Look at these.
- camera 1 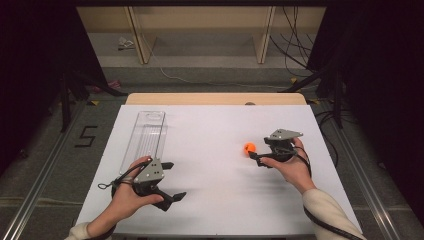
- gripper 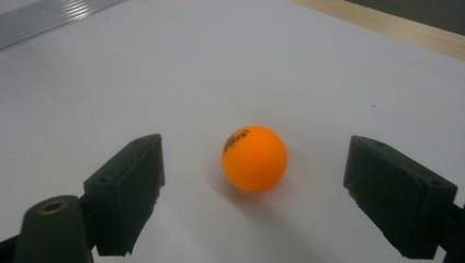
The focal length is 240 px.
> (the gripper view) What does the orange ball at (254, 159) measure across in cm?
4.0cm.
